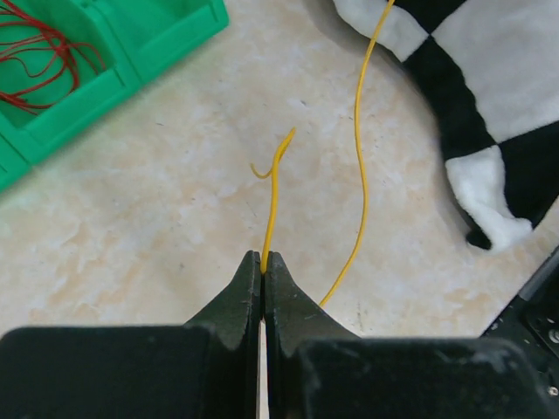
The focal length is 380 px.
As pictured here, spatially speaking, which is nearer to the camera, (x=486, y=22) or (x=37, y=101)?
(x=37, y=101)

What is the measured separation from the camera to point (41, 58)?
0.354 m

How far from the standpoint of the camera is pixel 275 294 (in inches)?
3.97

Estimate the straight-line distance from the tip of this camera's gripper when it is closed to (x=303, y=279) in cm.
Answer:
21.6

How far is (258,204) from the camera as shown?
37.0 centimetres

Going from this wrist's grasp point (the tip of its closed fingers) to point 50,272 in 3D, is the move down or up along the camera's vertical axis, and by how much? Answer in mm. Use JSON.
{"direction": "down", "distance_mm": 34}

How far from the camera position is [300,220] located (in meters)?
0.376

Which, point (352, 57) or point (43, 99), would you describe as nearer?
point (43, 99)

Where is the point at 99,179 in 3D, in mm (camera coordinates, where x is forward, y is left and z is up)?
(339, 166, 28)

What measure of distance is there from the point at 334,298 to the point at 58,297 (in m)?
0.240

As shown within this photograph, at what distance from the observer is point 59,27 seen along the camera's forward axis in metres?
0.351

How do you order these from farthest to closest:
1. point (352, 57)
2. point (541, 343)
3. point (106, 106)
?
point (352, 57) → point (541, 343) → point (106, 106)

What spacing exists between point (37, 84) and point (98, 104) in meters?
0.077

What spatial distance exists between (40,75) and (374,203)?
1.162 feet

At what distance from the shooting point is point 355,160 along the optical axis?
0.413 metres

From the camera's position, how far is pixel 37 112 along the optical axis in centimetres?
33.8

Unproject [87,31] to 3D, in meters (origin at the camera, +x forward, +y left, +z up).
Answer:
(0.318, 0.167, 0.154)

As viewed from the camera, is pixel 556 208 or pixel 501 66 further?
pixel 556 208

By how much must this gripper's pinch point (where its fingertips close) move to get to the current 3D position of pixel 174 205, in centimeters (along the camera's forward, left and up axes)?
(20.0, 9.3, 2.3)

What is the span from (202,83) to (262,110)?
0.229ft

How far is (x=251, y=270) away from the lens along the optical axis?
0.391 feet

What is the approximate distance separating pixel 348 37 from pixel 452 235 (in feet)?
0.869

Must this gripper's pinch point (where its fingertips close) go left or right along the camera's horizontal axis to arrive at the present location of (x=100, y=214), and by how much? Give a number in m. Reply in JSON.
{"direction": "left", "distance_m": 0.154}

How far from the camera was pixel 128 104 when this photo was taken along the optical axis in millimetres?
368

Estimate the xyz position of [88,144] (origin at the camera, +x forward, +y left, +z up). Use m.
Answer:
(0.346, 0.180, 0.061)

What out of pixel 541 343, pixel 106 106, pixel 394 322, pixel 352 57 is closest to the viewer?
pixel 106 106

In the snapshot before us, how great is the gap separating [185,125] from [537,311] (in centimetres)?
40.8
